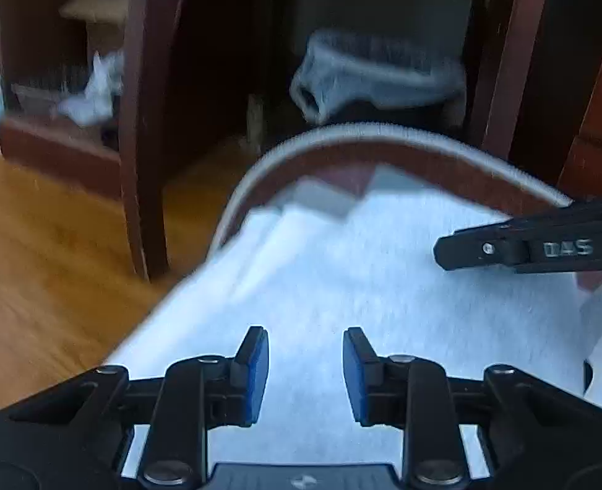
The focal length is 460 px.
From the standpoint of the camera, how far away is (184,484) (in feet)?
0.20

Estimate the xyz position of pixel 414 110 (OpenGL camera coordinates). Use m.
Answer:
(0.157, 0.186, -0.612)

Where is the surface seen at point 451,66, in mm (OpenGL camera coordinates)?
(222, 263, -624)

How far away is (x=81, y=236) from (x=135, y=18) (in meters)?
0.28

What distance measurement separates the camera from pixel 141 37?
1.323 feet

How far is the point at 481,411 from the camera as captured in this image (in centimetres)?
8.4

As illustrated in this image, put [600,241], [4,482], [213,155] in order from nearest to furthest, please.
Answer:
[4,482] → [600,241] → [213,155]

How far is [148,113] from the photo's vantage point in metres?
0.45

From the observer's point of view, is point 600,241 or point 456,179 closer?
point 600,241

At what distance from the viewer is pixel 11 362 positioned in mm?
373

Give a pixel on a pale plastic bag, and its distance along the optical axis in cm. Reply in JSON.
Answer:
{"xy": [377, 77], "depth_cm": 59.0}

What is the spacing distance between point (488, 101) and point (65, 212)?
53.1 centimetres

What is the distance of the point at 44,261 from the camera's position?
19.35 inches

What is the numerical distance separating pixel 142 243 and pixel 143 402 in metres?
0.43

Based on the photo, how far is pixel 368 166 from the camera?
0.37 m

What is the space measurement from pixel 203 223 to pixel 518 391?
0.54 m

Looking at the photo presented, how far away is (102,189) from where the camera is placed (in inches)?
24.11

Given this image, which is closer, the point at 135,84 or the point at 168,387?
the point at 168,387
